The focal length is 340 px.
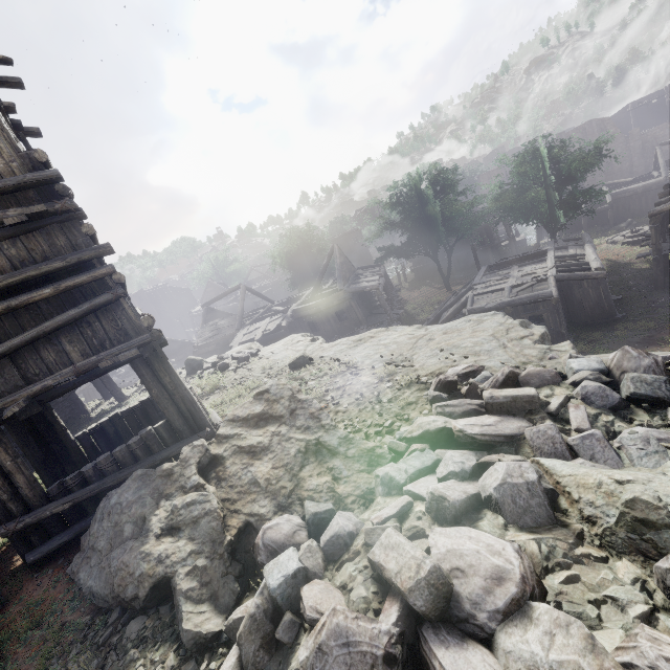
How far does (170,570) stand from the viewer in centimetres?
415

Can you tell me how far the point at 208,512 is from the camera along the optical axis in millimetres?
4391

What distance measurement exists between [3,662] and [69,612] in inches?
30.8

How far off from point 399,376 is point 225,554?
4.69m

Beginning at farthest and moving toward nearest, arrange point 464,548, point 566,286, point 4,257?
1. point 566,286
2. point 4,257
3. point 464,548

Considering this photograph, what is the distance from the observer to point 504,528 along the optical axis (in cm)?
302

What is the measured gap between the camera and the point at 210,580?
3.95 metres

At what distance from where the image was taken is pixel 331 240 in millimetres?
45781

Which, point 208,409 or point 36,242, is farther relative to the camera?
point 208,409

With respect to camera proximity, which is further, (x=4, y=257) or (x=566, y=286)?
(x=566, y=286)

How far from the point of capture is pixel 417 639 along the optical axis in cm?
248

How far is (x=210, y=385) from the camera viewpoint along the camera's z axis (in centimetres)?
1205

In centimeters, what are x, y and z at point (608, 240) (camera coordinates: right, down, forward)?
(2651, -917, 3244)

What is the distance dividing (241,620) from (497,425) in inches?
141

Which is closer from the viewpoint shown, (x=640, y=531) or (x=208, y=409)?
(x=640, y=531)

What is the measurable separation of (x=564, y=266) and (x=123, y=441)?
79.8 feet

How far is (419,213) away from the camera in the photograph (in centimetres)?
3406

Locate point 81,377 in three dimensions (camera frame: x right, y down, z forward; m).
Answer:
(-4.90, 0.82, 6.47)

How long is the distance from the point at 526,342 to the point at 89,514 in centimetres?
920

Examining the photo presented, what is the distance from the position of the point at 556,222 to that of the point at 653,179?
21.5 meters

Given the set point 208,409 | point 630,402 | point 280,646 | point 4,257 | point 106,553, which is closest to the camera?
point 280,646

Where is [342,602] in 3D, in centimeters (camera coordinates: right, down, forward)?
(7, 232, 291)

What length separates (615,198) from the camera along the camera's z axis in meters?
36.9
